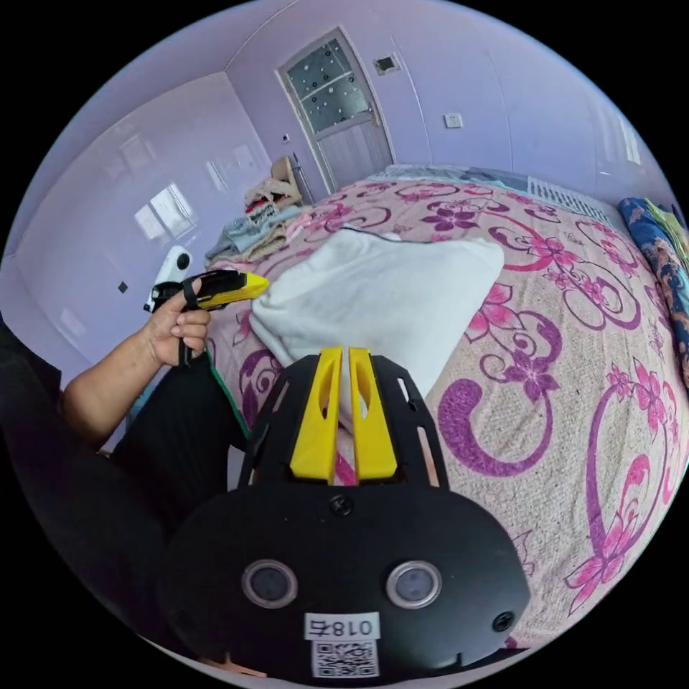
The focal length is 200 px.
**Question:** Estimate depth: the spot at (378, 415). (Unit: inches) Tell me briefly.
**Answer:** 3.1 inches from the camera.

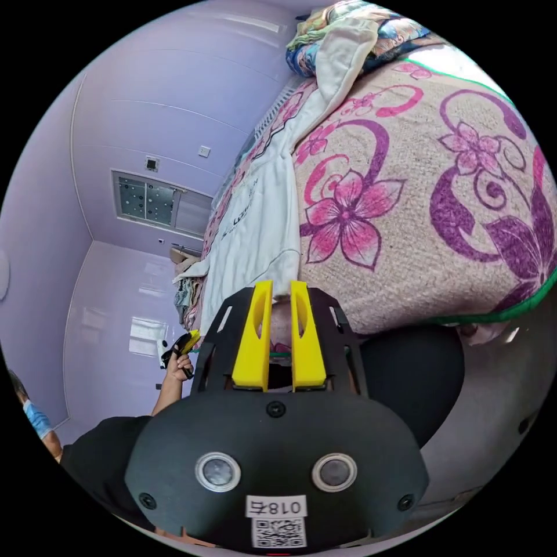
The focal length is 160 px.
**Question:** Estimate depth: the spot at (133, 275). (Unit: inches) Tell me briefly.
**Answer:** 78.8 inches from the camera.

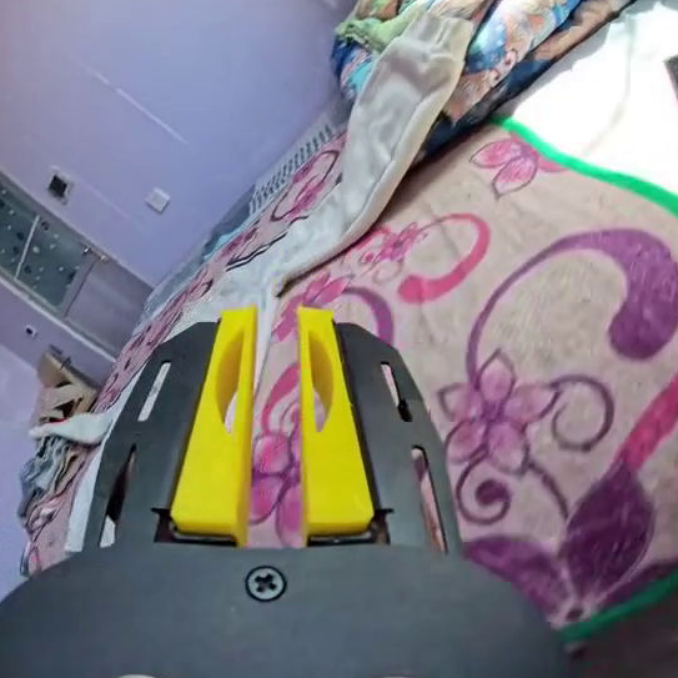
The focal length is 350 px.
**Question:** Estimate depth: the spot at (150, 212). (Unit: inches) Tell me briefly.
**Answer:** 58.8 inches from the camera.

